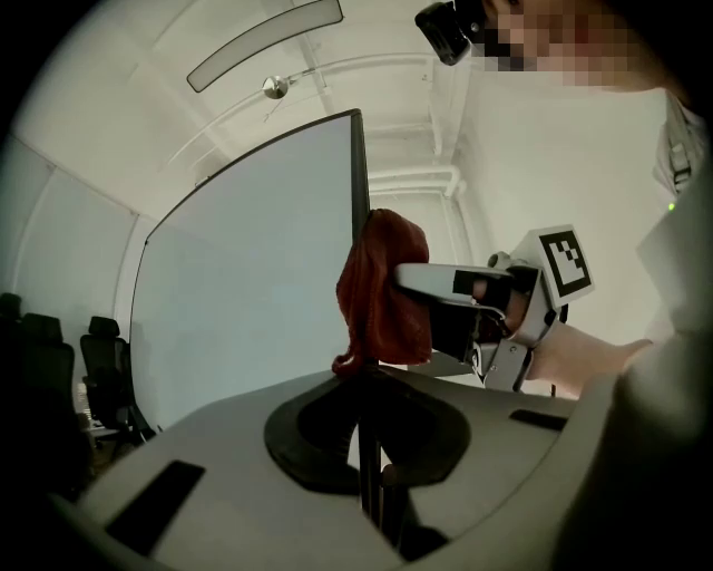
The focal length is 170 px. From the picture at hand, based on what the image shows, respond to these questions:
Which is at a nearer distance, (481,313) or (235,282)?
(481,313)

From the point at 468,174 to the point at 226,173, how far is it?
263.0cm

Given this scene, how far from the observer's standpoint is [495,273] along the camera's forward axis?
114mm

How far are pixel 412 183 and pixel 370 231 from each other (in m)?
2.012

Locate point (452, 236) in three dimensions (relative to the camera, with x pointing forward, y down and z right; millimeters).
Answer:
(1663, -513, 1036)

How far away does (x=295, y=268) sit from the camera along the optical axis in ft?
0.622

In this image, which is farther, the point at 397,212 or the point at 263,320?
the point at 397,212

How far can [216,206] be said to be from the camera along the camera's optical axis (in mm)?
285

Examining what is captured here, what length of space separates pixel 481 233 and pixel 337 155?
6.933 feet

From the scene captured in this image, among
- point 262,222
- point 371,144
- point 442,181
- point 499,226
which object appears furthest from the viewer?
point 371,144

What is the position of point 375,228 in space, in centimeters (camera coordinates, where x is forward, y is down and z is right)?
(14.6, -5.0, 1.6)

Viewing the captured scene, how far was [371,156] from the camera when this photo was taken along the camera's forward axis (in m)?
2.048

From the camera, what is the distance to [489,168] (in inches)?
53.47

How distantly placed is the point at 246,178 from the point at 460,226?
208.4 cm

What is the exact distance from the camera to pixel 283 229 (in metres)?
0.209

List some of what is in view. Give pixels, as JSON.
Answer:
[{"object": "cloth", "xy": [382, 294]}]

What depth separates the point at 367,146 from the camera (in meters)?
2.035

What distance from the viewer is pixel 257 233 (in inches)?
8.71
